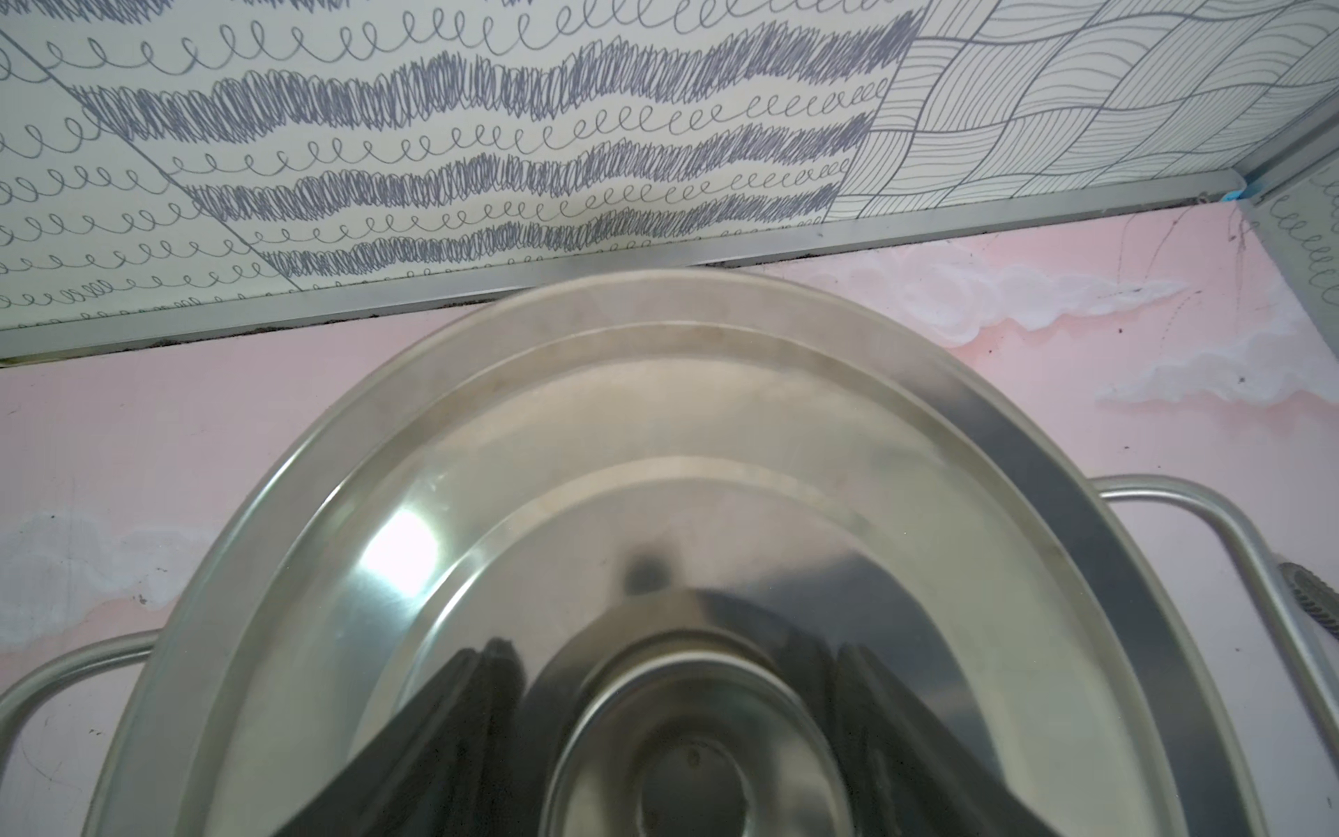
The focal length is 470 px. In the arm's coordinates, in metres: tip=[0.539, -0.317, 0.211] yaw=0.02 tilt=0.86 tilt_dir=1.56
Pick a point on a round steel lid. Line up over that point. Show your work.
Round steel lid: at (420, 550)
Where the gripper would land: (652, 635)
Offset right in the image ≈ -0.064 m
Offset up in the image ≈ 0.026 m
Image right, in the arm's axes = (cos(yaw), sin(yaw)) = (cos(0.02), sin(0.02)) = (1.000, 0.020)
Image up, in the arm's axes = (-sin(yaw), cos(yaw)) = (-0.020, 1.000)
Move = offset right × image right + offset up × image up = -0.064 × (1.000, 0.020) + 0.026 × (-0.020, 1.000) = (-0.065, 0.025) m
Goal = tip + move = (0.539, -0.317) + (-0.065, 0.025) = (0.474, -0.292) m
Distance to move = √((-0.065)² + 0.025²) = 0.070 m
Lined up to begin with (within 0.02 m)? 0.070 ≥ 0.02, so no
